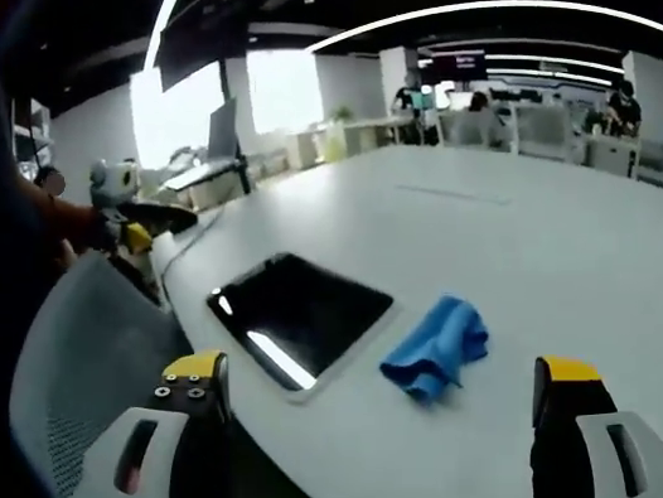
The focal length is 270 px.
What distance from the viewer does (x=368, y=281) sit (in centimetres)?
33.8

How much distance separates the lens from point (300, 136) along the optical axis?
15.427 feet

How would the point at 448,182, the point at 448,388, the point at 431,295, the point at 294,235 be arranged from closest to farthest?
the point at 448,388
the point at 431,295
the point at 294,235
the point at 448,182

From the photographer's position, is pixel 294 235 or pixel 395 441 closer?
pixel 395 441

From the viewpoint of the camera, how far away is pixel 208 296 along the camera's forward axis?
36.4 cm

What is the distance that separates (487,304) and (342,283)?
0.180 m

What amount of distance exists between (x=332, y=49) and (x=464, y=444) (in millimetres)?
6666

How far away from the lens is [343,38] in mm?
4559

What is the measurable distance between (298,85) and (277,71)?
54.3cm

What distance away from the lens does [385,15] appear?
3.663 m

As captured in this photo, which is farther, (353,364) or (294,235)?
(294,235)

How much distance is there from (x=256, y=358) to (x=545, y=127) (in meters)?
2.031

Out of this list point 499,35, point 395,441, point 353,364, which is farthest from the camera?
point 499,35

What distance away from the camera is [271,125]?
15.381 ft

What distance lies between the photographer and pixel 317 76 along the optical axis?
16.024ft

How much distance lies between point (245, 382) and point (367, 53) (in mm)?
7121

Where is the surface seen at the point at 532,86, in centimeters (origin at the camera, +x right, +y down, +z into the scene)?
(430.7, -364.7, 379.6)

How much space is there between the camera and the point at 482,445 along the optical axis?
0.428ft

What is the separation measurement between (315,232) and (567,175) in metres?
0.804

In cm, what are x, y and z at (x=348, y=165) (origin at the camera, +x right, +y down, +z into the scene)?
(6.0, -31.6, 97.7)

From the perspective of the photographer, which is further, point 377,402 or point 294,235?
point 294,235

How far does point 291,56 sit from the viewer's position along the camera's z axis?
4.469 meters

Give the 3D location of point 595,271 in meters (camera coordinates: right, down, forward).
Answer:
(0.361, 0.037, 0.231)
